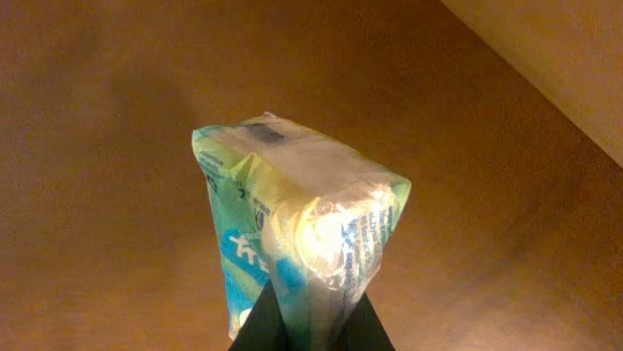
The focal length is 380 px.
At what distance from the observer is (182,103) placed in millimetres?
212

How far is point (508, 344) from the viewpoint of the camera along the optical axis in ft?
0.621

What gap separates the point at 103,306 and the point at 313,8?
202 mm

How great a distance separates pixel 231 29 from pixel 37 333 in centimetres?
19.1

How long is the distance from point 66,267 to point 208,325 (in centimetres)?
8.0

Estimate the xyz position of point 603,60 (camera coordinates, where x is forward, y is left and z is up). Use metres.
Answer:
(0.174, -0.138, 0.054)

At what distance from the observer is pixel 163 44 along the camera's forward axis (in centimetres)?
21.9

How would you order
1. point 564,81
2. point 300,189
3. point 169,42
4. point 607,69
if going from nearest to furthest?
1. point 300,189
2. point 607,69
3. point 564,81
4. point 169,42

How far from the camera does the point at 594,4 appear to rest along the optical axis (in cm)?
16.0

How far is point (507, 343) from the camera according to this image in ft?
0.621

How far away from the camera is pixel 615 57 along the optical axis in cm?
16.9

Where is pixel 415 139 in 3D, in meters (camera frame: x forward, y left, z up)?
(0.209, -0.058, 0.020)

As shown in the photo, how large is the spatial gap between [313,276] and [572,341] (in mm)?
190

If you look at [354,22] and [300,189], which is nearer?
[300,189]

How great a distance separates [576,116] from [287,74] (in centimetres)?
16.5

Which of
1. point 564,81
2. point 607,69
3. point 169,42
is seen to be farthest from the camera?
point 169,42

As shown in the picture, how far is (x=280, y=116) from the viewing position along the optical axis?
0.693 feet

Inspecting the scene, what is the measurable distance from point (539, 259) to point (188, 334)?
0.184 metres

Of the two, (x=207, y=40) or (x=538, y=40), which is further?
(x=207, y=40)

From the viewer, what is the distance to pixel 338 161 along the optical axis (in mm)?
82

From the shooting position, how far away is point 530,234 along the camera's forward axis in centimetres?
20.0

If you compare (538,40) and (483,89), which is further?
(483,89)

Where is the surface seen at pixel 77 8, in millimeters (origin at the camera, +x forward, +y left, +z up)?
(223, 143, 102)
